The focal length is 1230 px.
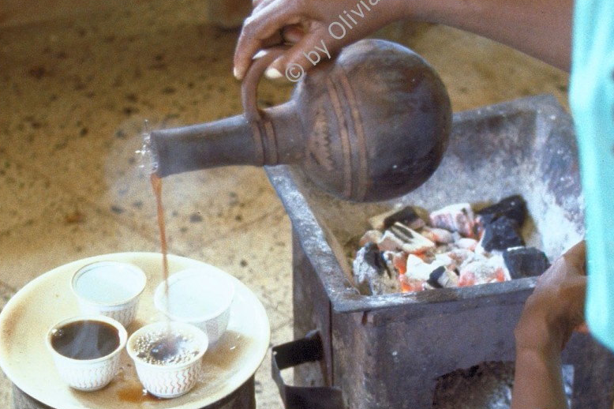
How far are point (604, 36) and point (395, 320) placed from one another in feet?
3.39

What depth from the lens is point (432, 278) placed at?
7.99ft

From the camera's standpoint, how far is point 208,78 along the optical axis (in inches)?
172

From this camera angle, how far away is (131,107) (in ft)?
13.8

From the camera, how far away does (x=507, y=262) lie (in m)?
2.39

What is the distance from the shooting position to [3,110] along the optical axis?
4192mm

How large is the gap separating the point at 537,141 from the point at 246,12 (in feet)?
7.32

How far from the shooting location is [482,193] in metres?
2.72

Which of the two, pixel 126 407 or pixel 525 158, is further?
pixel 525 158

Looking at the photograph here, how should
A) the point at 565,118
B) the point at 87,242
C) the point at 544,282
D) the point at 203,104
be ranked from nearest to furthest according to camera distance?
the point at 544,282
the point at 565,118
the point at 87,242
the point at 203,104

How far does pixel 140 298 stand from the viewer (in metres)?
2.12

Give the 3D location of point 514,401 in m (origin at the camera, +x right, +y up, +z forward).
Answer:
(0.29, -0.28, 1.71)

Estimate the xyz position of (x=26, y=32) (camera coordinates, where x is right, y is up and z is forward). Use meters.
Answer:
(-1.04, 0.64, 4.70)

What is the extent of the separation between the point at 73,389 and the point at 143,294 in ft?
0.96

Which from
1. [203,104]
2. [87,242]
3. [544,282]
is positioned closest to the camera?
[544,282]

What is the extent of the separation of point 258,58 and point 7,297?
1.64 metres

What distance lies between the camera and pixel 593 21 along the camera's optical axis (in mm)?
1151

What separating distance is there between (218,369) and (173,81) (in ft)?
8.19

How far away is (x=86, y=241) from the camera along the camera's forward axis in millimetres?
3551

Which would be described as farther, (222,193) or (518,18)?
(222,193)

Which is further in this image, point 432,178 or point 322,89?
point 432,178

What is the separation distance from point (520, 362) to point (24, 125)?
2.70 metres

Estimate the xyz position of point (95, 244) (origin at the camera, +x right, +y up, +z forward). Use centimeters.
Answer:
(-60, -12, 354)
